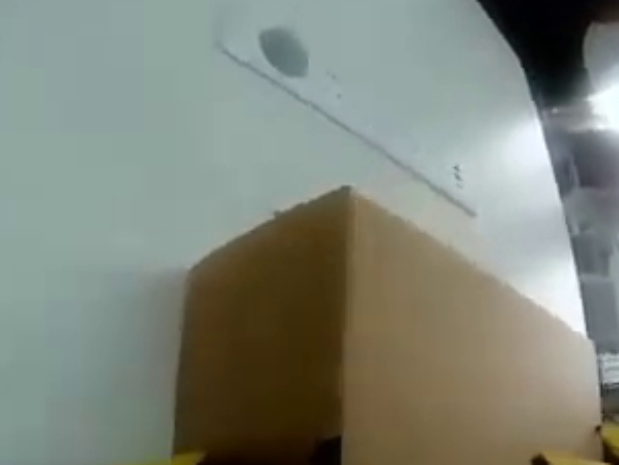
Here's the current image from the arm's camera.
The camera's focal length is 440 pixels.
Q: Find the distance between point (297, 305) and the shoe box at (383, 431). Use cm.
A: 3.9 centimeters.
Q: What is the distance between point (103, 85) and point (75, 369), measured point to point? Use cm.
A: 12.0 centimeters.
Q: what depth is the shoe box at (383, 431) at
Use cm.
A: 9.6 centimeters.
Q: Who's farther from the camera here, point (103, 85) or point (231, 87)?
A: Point (231, 87).
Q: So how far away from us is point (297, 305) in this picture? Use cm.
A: 11.4 centimeters.
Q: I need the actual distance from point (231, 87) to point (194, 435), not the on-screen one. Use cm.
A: 17.5 centimeters.
